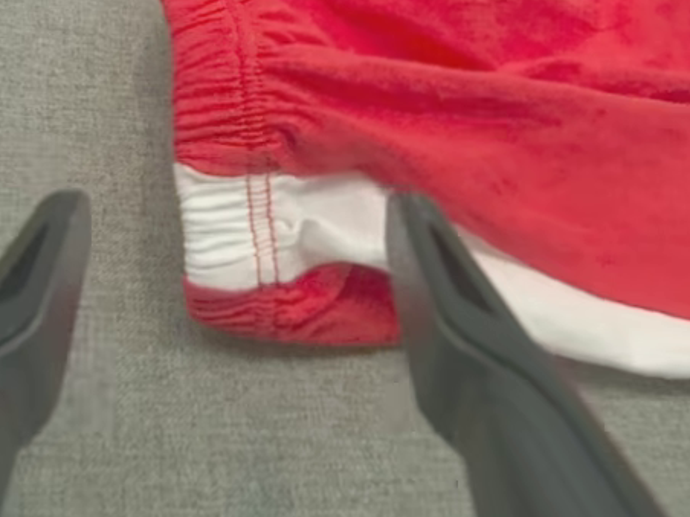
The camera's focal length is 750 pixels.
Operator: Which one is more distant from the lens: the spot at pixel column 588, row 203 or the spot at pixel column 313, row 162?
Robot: spot at pixel column 588, row 203
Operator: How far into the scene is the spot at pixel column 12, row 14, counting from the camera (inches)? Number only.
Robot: 7
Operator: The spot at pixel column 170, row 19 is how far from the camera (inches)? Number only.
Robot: 6
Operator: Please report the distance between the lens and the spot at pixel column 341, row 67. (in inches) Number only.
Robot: 6
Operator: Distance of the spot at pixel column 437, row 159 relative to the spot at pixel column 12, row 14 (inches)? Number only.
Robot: 5
